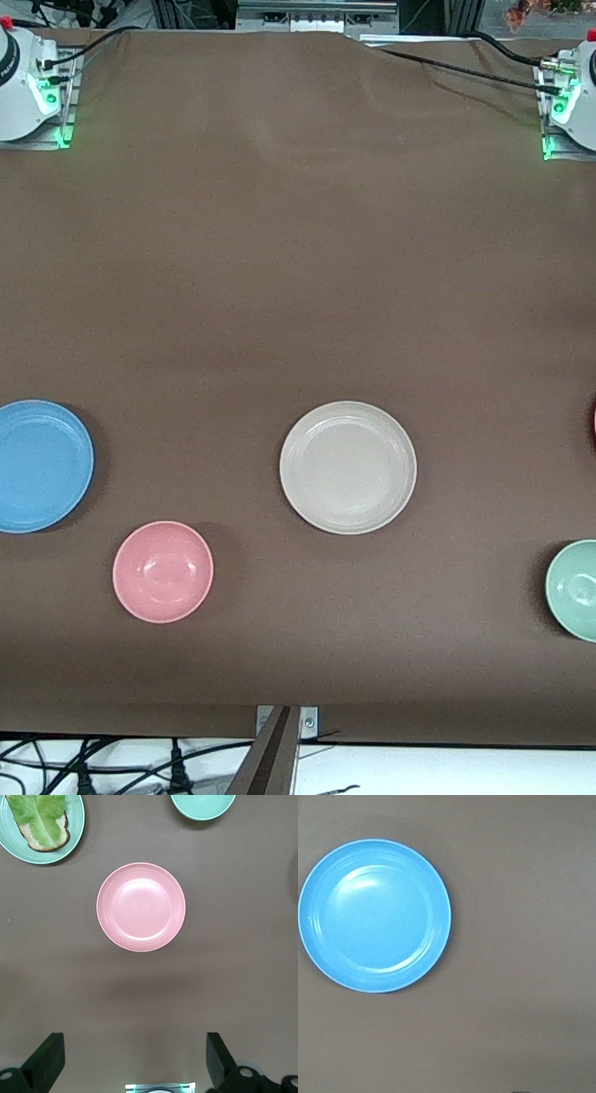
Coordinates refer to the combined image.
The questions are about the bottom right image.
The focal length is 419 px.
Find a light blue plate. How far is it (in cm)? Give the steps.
Location: (375, 915)
Edge pixels: (374, 838), (374, 993)
Span in pixels = 993 - 838 = 155 px
True span: about 20.2 cm
Distance from the camera = focal length * true span / span in pixels = 419 * 20.2 / 155 = 54.6 cm
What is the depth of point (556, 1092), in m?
0.59
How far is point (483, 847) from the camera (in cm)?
55.5
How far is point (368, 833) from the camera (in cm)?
55.6
